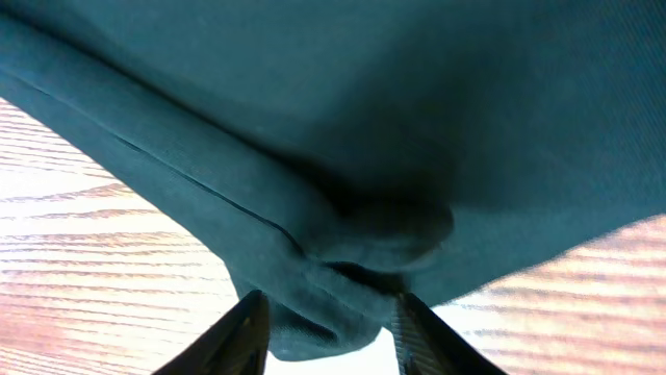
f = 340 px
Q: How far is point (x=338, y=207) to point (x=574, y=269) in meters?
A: I get 0.090 m.
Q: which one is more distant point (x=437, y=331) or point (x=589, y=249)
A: It's point (x=589, y=249).
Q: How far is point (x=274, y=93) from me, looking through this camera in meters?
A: It's roughly 0.121 m from the lens.
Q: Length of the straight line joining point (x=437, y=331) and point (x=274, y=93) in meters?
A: That's roughly 0.093 m.
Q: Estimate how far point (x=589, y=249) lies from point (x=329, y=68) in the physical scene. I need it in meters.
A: 0.112 m or so.
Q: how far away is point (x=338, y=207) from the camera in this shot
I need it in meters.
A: Maybe 0.130 m.
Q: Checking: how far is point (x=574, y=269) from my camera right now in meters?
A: Its depth is about 0.123 m.
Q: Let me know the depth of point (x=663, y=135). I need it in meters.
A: Around 0.103 m.
